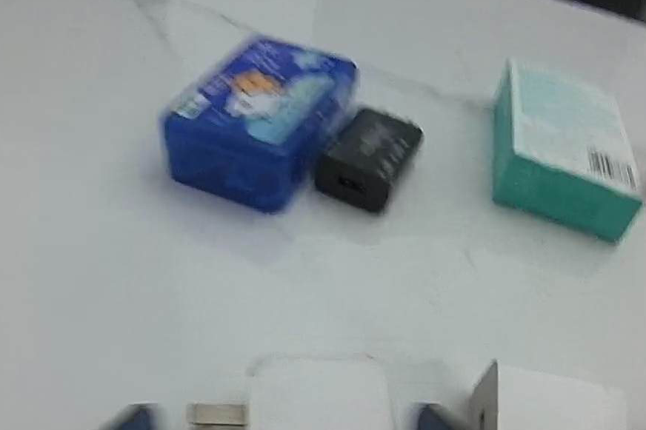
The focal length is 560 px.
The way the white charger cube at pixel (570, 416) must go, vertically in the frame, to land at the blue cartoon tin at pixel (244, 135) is up.
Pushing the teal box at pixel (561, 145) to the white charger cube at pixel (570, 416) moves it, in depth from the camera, closer
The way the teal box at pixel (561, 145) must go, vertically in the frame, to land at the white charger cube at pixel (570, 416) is down.
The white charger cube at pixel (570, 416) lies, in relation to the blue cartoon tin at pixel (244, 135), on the right side of it in the image.
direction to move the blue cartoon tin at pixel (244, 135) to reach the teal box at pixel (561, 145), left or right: right
